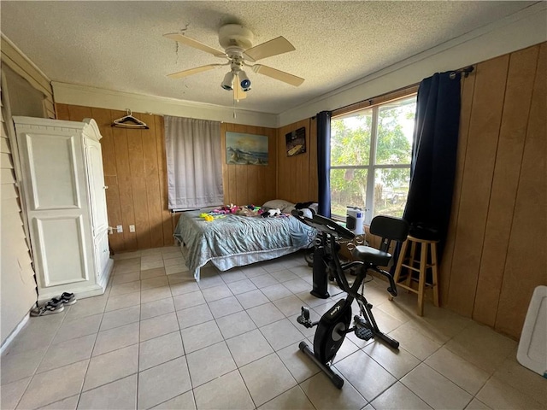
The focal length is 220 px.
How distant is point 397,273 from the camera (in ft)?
7.43

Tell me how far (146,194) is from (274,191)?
2400mm

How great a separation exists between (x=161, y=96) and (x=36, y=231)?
2.46m

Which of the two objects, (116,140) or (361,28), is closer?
(361,28)

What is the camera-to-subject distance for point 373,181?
9.37 ft

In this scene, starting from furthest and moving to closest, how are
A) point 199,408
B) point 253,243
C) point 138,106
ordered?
point 138,106, point 253,243, point 199,408

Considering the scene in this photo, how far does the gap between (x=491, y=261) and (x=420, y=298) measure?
618 millimetres

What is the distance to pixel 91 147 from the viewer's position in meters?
2.38

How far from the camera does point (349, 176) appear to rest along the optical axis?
3.20 metres

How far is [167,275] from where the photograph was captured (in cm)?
279

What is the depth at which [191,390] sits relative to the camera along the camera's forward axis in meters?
1.32

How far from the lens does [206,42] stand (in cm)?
202

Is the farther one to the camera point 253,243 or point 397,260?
point 253,243

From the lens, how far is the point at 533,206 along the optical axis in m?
1.60

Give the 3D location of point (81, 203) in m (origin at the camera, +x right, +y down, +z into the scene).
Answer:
(-1.87, -0.01, 2.18)

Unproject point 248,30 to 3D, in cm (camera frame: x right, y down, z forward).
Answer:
(-20, -137, 176)

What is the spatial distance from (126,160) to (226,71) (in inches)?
83.8

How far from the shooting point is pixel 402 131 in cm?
252

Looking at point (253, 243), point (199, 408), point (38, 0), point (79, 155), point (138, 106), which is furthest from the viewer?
point (138, 106)

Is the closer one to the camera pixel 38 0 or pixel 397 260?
pixel 38 0

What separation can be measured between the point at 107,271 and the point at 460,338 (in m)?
3.59

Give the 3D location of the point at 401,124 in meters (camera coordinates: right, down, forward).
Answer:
(1.45, -0.91, 2.54)

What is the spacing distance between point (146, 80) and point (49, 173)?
1.58m
